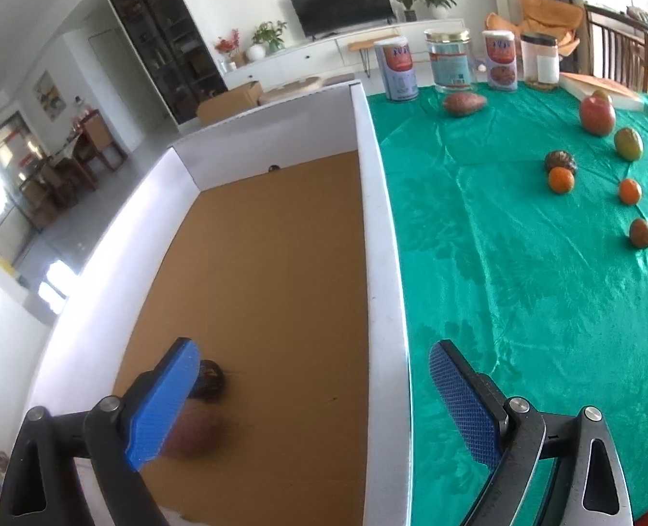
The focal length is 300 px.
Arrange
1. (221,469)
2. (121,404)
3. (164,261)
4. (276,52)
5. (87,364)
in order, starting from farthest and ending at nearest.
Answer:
(276,52), (164,261), (87,364), (221,469), (121,404)

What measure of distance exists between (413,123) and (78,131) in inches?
169.70

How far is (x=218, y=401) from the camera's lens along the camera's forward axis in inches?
8.56

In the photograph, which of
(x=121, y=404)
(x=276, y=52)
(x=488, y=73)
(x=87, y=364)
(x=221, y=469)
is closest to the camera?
(x=121, y=404)

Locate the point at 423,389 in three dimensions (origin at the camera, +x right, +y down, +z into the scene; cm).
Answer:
(7.0, 8.8, 18.7)

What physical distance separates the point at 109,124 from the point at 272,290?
441.4 centimetres

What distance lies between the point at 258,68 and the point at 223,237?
282.9 cm

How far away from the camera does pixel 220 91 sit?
8.787ft

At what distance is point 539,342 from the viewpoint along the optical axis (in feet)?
0.573

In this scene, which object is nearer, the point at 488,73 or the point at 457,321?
the point at 457,321

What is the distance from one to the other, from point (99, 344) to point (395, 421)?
30.8 cm

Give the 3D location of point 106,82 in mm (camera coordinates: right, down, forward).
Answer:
(-3058, -2573, 2797)

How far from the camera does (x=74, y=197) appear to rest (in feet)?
9.678

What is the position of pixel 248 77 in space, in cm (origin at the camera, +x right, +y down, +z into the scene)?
(-74.1, -185.3, 250.0)

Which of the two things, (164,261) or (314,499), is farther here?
(164,261)

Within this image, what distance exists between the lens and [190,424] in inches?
8.13

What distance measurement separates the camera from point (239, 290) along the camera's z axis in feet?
0.961

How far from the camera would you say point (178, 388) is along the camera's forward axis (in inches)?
3.40

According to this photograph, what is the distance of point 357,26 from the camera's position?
2127 mm

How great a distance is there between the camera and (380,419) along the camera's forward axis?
9.3cm

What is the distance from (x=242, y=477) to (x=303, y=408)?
73 mm

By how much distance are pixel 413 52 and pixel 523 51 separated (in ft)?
7.688

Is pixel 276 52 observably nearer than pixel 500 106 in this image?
No
